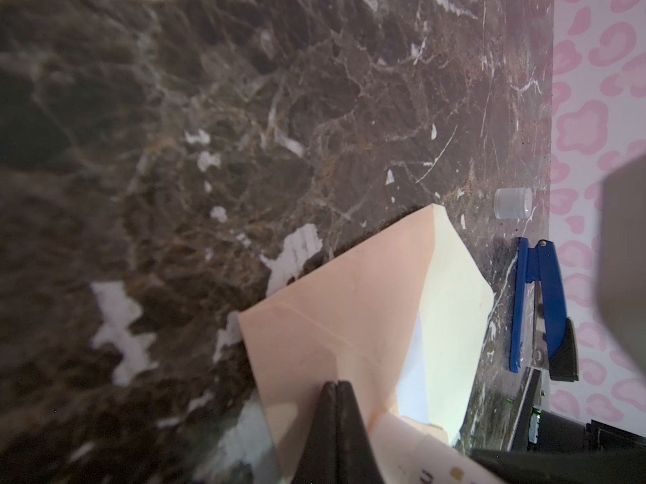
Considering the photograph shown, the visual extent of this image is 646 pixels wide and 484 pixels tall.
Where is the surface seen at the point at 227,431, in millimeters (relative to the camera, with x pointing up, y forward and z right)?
(-47, 73, -25)

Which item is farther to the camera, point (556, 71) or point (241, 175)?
point (556, 71)

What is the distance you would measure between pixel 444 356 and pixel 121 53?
7.35 inches

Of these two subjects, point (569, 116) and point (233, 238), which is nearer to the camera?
point (233, 238)

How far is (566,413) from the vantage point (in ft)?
2.08

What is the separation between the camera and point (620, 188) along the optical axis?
0.48m

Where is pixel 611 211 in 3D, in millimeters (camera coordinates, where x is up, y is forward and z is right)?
(54, 498, 557)

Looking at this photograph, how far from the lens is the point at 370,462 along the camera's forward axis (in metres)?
0.06

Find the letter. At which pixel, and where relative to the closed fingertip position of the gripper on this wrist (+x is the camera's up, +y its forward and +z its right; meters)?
(418, 364), offset (-0.009, 0.045, 0.047)

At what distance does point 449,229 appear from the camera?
0.535 feet

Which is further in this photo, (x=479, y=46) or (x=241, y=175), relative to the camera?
(x=479, y=46)

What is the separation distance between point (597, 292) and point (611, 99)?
350mm

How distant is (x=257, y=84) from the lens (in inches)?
2.94

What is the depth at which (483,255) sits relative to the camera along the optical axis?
0.22 meters

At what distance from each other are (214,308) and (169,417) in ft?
0.08

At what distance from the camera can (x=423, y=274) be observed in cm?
13.9

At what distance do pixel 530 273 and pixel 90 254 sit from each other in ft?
1.28

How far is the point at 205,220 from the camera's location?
0.219 feet
